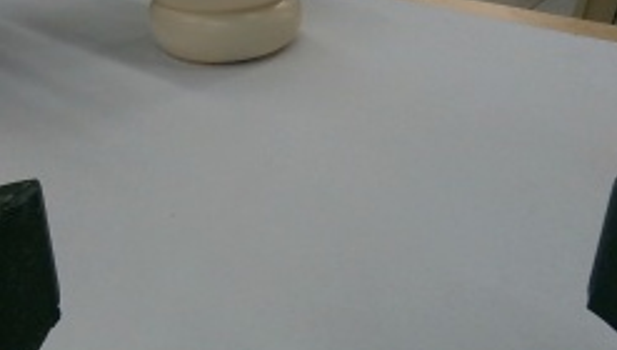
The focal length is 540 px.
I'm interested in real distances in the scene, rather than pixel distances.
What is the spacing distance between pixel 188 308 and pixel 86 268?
0.046 meters

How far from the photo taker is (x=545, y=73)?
337 mm

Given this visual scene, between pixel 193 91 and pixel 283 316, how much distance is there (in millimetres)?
179

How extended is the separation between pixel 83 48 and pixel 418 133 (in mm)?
241

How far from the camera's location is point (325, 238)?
21.0cm

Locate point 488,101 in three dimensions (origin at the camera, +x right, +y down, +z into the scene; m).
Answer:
(0.099, -0.040, 0.306)

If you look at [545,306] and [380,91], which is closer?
[545,306]

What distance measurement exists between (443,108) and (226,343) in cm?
18.6

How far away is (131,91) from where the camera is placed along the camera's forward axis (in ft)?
1.039

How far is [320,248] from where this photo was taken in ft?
0.670

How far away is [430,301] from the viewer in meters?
0.183

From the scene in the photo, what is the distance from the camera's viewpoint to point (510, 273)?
7.64 inches

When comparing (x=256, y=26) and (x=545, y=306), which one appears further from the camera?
(x=256, y=26)

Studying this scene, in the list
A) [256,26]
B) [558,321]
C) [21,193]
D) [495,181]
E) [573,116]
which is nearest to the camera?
[21,193]

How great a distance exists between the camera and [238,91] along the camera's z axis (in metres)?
0.317

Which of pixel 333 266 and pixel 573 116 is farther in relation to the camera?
pixel 573 116

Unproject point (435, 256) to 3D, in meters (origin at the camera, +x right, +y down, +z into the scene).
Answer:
(0.047, 0.030, 0.201)

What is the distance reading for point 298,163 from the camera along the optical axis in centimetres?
25.3

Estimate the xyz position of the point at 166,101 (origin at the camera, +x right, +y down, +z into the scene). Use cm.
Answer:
(-8.1, -4.2, 30.7)

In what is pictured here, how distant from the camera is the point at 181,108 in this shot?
0.981ft

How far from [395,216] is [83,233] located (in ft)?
0.411

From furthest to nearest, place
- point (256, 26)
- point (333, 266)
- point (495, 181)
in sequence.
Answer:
point (256, 26) > point (495, 181) > point (333, 266)
